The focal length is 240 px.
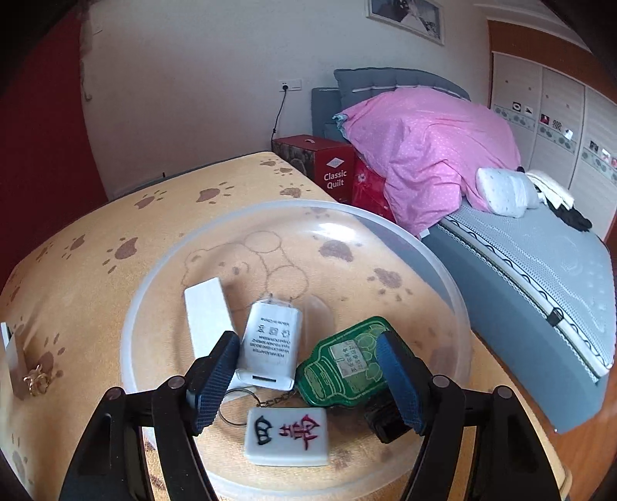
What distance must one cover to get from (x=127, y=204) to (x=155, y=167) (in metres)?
1.236

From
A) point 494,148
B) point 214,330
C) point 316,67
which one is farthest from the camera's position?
point 316,67

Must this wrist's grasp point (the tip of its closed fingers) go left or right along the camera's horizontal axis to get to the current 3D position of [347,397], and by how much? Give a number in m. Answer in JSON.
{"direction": "right", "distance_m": 0.018}

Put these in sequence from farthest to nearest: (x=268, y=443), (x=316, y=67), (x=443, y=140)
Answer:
(x=316, y=67) → (x=443, y=140) → (x=268, y=443)

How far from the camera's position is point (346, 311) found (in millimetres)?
168

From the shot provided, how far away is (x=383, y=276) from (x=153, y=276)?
183mm

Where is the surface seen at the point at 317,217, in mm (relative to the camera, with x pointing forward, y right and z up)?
(223, 7, 52)

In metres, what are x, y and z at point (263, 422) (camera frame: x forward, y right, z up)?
(0.095, -0.022, -0.072)

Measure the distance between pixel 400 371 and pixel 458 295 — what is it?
0.280 feet

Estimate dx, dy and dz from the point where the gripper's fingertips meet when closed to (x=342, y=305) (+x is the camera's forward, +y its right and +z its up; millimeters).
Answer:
(43, 23, 12)

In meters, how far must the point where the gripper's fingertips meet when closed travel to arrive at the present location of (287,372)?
0.027

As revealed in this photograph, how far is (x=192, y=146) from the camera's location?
1238 millimetres

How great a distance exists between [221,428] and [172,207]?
0.299 meters

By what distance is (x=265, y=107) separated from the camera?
4.225 ft

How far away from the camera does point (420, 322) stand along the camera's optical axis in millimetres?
159

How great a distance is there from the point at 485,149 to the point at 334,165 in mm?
861

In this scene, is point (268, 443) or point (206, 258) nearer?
point (268, 443)

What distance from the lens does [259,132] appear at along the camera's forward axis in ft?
4.534

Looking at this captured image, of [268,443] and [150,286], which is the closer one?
[268,443]

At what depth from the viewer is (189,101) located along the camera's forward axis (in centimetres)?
104.0

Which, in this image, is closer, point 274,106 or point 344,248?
point 344,248

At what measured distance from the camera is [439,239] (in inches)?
36.96

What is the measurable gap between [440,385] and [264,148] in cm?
169.9

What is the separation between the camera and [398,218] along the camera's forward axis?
1.089 metres

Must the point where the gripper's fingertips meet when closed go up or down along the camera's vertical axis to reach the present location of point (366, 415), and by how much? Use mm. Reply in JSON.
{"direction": "down", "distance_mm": 37}

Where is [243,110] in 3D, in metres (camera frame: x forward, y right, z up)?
(1.244, -0.433, 1.048)

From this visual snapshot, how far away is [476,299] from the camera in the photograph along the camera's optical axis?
0.830 m
